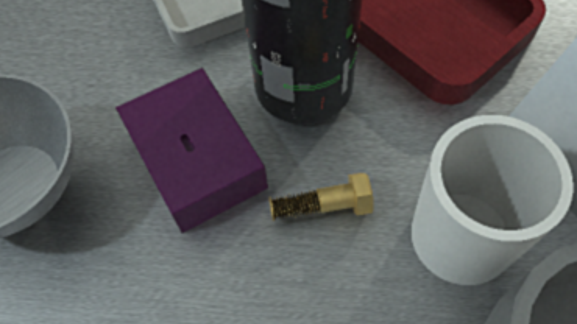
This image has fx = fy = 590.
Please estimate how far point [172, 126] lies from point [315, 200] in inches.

3 inches

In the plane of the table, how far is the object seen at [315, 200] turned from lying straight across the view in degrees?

10 deg

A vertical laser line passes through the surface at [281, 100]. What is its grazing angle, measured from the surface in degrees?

0 deg

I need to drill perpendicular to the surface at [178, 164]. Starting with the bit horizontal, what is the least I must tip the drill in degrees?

90 deg

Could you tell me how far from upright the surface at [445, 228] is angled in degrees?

2 deg

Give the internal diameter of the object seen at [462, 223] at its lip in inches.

2 inches

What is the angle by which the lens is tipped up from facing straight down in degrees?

28 deg

